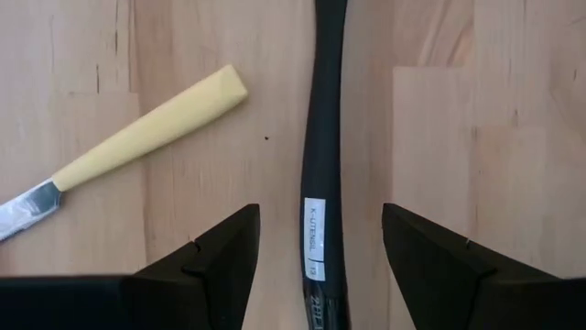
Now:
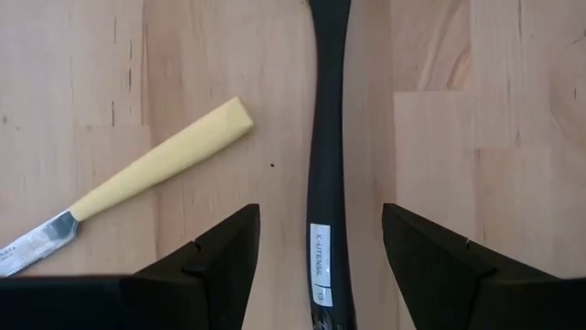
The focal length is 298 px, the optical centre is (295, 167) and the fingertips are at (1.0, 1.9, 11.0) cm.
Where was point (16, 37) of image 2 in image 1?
out of view
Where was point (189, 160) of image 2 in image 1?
[181, 130]
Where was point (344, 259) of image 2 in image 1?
[338, 236]
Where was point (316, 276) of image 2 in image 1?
[309, 250]
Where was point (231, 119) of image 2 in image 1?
[224, 88]
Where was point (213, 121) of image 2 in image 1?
[206, 89]
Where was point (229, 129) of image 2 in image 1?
[223, 98]
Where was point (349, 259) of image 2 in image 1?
[342, 236]
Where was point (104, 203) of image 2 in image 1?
[89, 172]
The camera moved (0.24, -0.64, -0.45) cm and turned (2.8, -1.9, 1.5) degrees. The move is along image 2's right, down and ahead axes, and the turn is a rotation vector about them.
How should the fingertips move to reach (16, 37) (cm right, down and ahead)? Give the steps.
Same point in image 1: out of view, so can't triangulate
Estimated depth ~ 16.5 cm
Right of the camera ~ -15.7 cm
Down from the camera ~ -7.3 cm
From the fingertips = (right, down, depth) - fingertips = (-15.7, -7.3, 16.5) - (1.0, 1.9, 11.0) = (-16.7, -9.2, 5.5) cm
Between the fingers? no
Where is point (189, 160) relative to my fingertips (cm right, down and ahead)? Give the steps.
Same point in image 1: (181, 130)
Lens distortion: small
Without the rotation = (181, 130) rotated by (-2.8, 1.9, -1.5) degrees = (192, 148)
Parallax in y = 148 - 160 = -12 px
Pixels from centre = 148 - 167 = -19 px
Depth = (focal length * move down - pixels from centre * move ahead) / parallax = (298 * (-0.64) - (-19) * (-0.45)) / (-12) = (-190.72 - 8.55) / (-12) = -199.27 / (-12) = 16.6 cm
Right of the camera = (x - centre x) * depth / focal length = (189 - 295) * 16.6 / 298 = -5.9 cm
Down from the camera = (y - centre y) * depth / focal length = (160 - 167) * 16.6 / 298 = -0.4 cm
From the fingertips = (right, down, depth) - fingertips = (-5.9, -0.4, 16.6) - (1.0, 1.9, 11.0) = (-6.9, -2.3, 5.6) cm
Between the fingers? no
